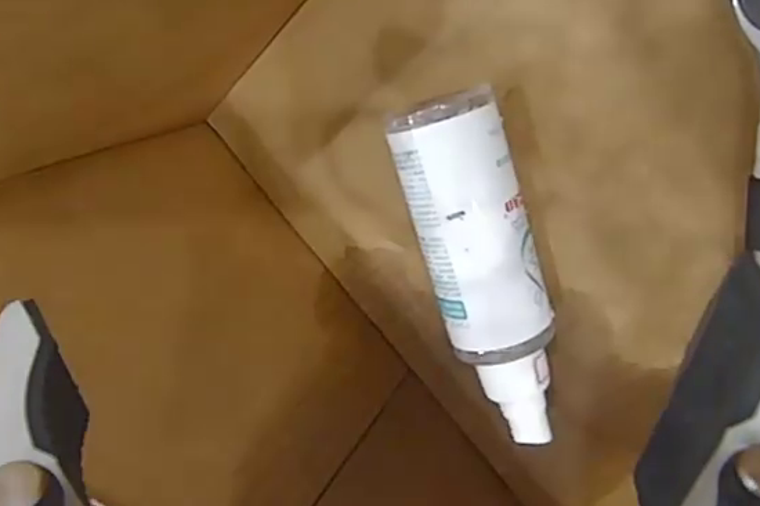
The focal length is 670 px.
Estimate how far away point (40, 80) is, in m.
0.172
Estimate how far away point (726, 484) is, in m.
0.072
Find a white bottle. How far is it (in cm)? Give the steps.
Pixel: (448, 148)
Edges: (433, 287), (538, 257)
Span in the image = √((538 − 433)² + (287 − 257)²) = 109 px
Physical span ≈ 3.8 cm
Distance = focal length × physical span ÷ span in the image = 670 × 3.8 ÷ 109 = 23.4 cm
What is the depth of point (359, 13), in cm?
24.9
